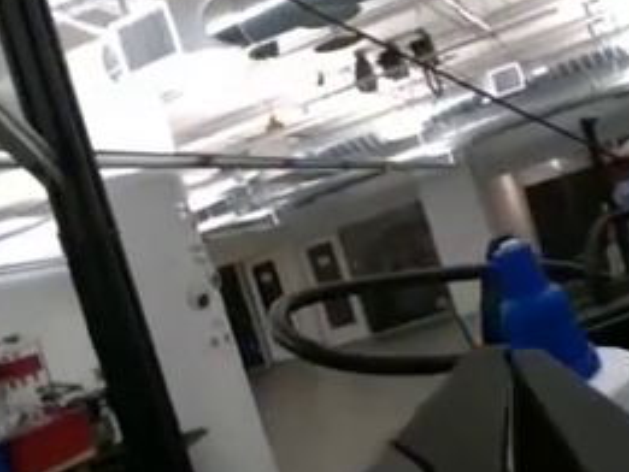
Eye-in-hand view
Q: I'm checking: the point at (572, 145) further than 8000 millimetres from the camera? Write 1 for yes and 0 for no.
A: 0
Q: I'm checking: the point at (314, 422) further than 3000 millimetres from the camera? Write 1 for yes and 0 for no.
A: 1
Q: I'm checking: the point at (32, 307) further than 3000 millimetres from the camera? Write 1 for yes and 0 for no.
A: 1
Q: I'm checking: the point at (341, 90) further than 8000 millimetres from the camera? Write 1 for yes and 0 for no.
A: 0
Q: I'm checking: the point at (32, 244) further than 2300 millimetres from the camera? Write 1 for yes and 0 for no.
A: 1
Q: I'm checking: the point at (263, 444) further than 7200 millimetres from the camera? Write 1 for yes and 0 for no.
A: 0
